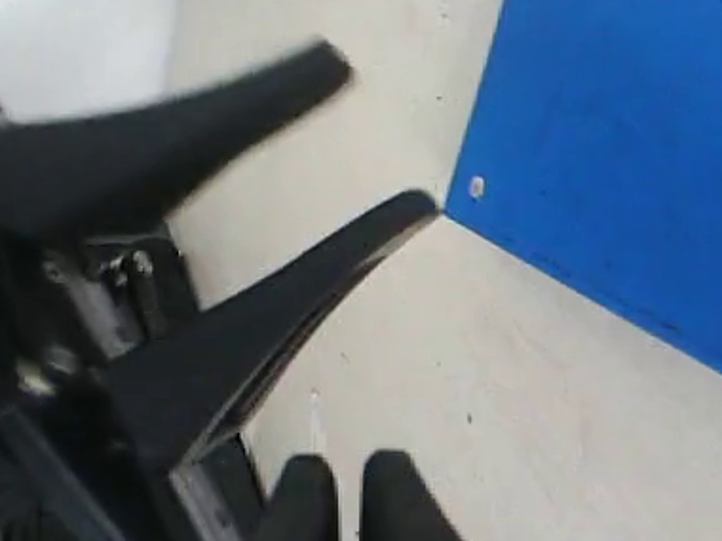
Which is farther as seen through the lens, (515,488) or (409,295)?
(409,295)

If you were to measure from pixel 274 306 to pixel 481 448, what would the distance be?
163mm

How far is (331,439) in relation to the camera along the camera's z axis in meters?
0.445

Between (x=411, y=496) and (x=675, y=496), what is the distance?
6.30 inches

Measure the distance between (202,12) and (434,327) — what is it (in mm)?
470

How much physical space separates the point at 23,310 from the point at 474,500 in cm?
18.3

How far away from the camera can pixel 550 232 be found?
264mm

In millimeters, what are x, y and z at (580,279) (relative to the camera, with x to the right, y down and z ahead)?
(58, 3, 249)

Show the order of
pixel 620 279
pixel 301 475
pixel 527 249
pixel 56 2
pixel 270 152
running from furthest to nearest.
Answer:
pixel 56 2 > pixel 270 152 > pixel 527 249 > pixel 620 279 > pixel 301 475

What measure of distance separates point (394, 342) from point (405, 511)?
0.967 feet

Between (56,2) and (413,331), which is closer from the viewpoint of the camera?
(413,331)

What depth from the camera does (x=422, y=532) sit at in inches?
3.73

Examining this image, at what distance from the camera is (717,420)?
0.231 metres

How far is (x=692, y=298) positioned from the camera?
213mm

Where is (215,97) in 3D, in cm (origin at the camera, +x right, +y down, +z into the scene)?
(-2.9, -3.4, 18.4)

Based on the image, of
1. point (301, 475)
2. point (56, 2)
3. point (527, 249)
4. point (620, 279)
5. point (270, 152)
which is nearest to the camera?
point (301, 475)

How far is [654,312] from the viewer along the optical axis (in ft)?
0.735

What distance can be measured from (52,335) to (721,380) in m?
0.158

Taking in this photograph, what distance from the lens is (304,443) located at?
0.475 m

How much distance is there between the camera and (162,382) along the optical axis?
18.4 cm

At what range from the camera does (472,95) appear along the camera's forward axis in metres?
0.351

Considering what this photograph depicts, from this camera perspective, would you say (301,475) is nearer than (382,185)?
Yes

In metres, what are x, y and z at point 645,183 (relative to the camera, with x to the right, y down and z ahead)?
(0.069, -0.021, 0.231)
